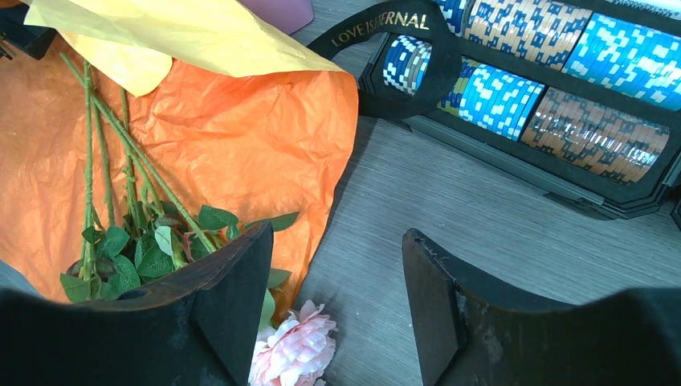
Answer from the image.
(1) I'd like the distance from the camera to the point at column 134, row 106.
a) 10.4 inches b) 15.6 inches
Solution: b
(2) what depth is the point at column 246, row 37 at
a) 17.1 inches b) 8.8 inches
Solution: b
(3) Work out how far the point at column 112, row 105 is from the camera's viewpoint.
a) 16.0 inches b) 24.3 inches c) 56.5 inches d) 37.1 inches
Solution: a
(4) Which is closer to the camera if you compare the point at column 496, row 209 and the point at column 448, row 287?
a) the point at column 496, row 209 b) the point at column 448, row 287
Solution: b
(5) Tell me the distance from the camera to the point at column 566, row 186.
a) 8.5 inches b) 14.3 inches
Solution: a
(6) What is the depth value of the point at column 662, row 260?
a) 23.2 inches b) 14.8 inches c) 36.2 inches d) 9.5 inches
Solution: d
